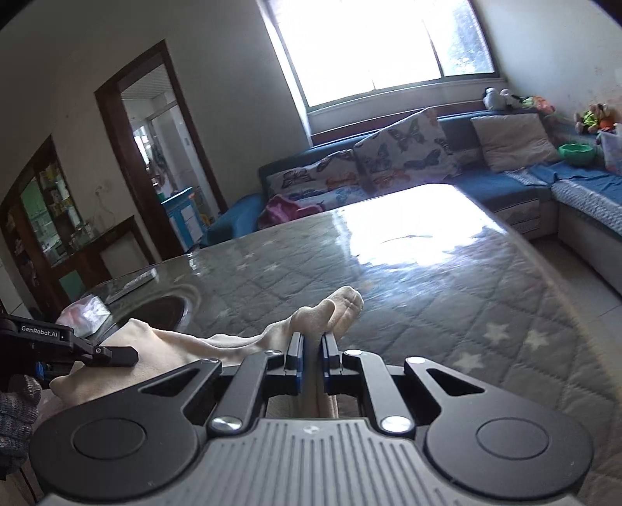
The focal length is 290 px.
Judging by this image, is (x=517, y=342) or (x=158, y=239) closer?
(x=517, y=342)

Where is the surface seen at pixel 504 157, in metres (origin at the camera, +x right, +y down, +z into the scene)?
(1.265, -0.733, 1.467)

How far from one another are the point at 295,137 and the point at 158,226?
1515 mm

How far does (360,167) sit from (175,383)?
1845mm

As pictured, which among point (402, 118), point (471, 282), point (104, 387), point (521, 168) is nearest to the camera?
point (104, 387)

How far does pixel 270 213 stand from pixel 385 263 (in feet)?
4.347

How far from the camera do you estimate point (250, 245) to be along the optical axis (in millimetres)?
594

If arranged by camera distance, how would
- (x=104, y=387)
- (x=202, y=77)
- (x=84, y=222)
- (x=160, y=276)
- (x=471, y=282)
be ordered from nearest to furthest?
(x=104, y=387) < (x=471, y=282) < (x=160, y=276) < (x=202, y=77) < (x=84, y=222)

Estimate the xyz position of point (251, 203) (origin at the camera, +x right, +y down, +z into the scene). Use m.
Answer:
(-0.365, -0.405, 1.726)

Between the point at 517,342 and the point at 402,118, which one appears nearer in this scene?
the point at 517,342

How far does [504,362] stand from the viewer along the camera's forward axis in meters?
0.174

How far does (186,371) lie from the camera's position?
82 mm

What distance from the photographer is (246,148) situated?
6.488 feet

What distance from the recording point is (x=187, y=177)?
4009 millimetres

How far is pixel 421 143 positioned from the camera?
1.615 meters

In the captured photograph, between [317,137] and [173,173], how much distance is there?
2.725 metres

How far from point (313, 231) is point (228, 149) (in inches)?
70.10

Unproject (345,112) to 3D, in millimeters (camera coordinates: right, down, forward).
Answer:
(309, -1415, 2319)

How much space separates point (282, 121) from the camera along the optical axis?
6.148 feet

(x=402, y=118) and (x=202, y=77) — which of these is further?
(x=402, y=118)

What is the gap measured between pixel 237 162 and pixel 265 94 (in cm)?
56.2

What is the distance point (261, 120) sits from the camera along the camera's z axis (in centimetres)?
187.6

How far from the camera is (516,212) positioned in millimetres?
1182
